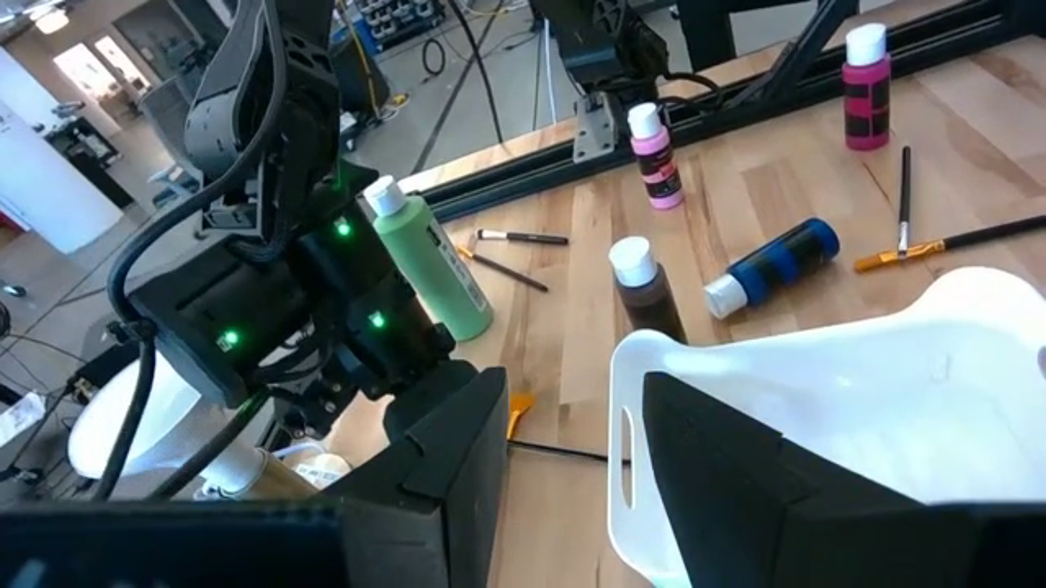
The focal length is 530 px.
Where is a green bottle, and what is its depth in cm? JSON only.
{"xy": [419, 245], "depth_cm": 43.1}
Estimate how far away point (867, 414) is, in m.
0.295
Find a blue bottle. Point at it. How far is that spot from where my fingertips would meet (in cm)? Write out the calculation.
Where the fingertips would meet: pixel (576, 391), depth: about 11.0 cm
Blue bottle: pixel (796, 253), depth: about 37.3 cm
Forward = object depth - fingertip depth = 37.3 - 11.0 = 26.3 cm
Right of the fingertips: about 18.0 cm
Down from the fingertips: about -5.1 cm
Straight-line distance = sqrt(forward^2 + right^2 + down^2) = sqrt(26.3^2 + 18.0^2 + (-5.1)^2) = 32.3 cm
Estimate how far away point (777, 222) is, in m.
0.444
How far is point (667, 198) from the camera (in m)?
0.510
